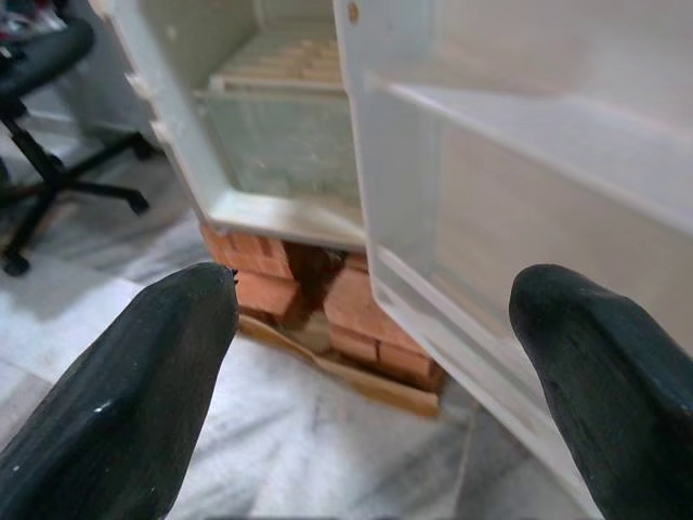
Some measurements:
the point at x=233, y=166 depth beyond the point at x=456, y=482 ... 143 mm.
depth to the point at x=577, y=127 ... 298 mm.
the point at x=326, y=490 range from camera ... 749 mm.
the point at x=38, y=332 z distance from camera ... 1061 mm.
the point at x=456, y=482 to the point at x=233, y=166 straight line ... 708 mm.
